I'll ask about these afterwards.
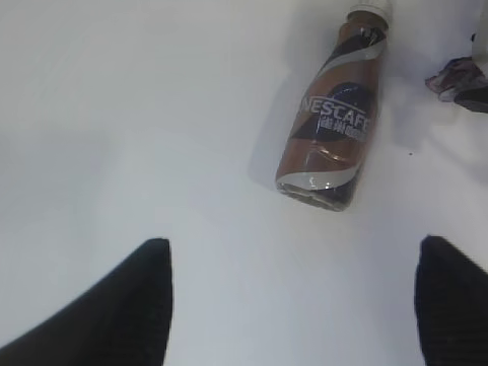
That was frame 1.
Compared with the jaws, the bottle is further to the right in the image.
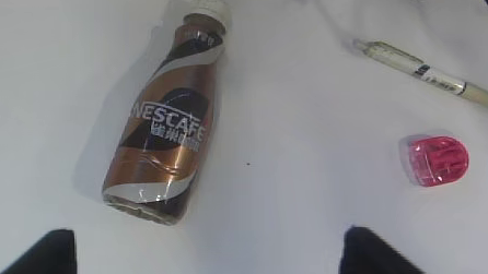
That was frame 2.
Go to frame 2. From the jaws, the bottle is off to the left as seen in the photo.
